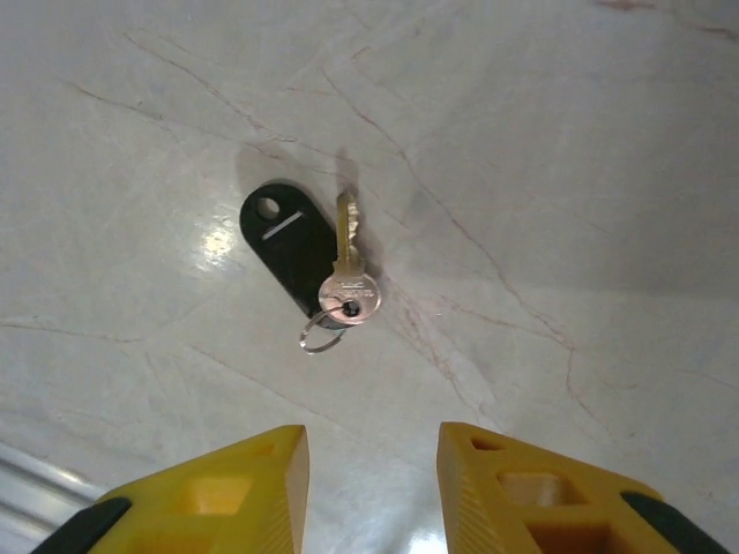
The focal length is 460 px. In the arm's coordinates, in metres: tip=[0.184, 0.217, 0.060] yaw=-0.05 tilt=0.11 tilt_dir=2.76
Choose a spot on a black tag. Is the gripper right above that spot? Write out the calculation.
Black tag: pixel (285, 230)
Where the gripper would land: (386, 324)
Error right in the picture: about -0.029 m
Error up in the picture: about 0.030 m
Picture right, in the arm's axes = (cos(yaw), sin(yaw)) = (cos(-0.05), sin(-0.05)) = (0.999, -0.050)
Picture up, in the arm's axes = (-sin(yaw), cos(yaw)) = (0.050, 0.999)
Move = error right * picture right + error up * picture up = -0.029 * (0.999, -0.050) + 0.030 * (0.050, 0.999) = (-0.027, 0.031) m
Goal = tip + move = (0.184, 0.217) + (-0.027, 0.031) = (0.157, 0.248) m
Length of the move = sqrt((-0.027)^2 + 0.031^2) = 0.041 m
Lined up (within 0.02 m)? 0.041 >= 0.02, so no
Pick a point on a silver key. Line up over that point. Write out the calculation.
Silver key: pixel (350, 289)
Where the gripper would land: (386, 324)
Error right in the picture: about -0.010 m
Error up in the picture: about 0.013 m
Picture right, in the arm's axes = (cos(yaw), sin(yaw)) = (cos(-0.05), sin(-0.05)) = (0.999, -0.050)
Picture up, in the arm's axes = (-sin(yaw), cos(yaw)) = (0.050, 0.999)
Move = error right * picture right + error up * picture up = -0.010 * (0.999, -0.050) + 0.013 * (0.050, 0.999) = (-0.009, 0.013) m
Goal = tip + move = (0.184, 0.217) + (-0.009, 0.013) = (0.175, 0.230) m
Length of the move = sqrt((-0.009)^2 + 0.013^2) = 0.016 m
Lined up already (within 0.02 m)? 0.016 < 0.02, so yes
